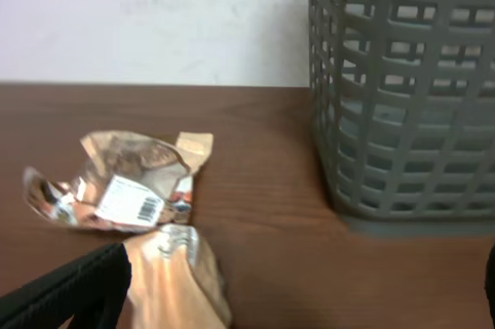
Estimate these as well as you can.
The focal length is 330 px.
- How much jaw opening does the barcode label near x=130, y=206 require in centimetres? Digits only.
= 4.9
